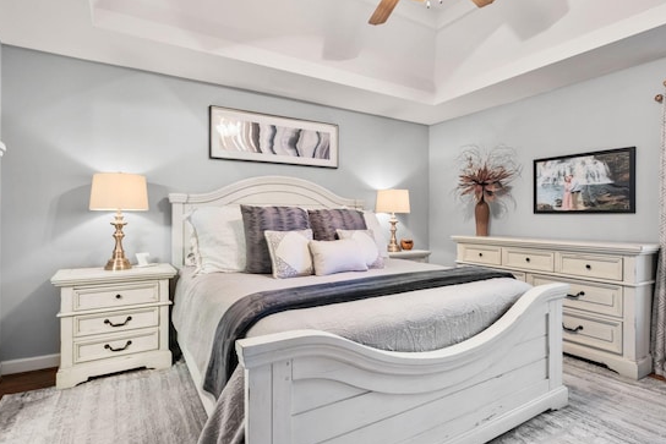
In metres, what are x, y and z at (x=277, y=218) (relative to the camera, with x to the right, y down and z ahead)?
(-0.41, -0.03, 2.54)

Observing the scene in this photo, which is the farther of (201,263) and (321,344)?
(201,263)

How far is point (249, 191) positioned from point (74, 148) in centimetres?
135

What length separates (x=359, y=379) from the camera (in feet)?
4.30

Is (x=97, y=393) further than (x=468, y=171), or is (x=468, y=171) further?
(x=468, y=171)

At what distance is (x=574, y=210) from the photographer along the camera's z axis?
10.6 feet

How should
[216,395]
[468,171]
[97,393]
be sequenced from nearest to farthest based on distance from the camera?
[216,395] → [97,393] → [468,171]

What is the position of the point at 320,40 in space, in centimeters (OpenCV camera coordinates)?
(-11, -150, 288)

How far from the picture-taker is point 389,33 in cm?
307

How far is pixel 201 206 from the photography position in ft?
9.56

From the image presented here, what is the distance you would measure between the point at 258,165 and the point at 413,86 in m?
1.74

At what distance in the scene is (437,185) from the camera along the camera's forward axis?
4469 millimetres

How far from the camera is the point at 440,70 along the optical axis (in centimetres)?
355

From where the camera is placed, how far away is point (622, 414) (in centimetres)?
208

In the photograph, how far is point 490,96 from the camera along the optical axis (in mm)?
3478

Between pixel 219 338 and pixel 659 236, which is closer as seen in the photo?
pixel 219 338

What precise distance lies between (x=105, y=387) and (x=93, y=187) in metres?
1.31

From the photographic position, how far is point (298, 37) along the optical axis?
109 inches

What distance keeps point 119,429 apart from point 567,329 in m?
3.12

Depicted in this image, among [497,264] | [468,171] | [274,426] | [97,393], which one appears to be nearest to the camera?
[274,426]

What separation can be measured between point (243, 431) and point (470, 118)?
3936 mm

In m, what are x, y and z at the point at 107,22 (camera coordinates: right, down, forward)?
(-1.44, -1.27, 2.15)

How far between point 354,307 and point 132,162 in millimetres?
2239
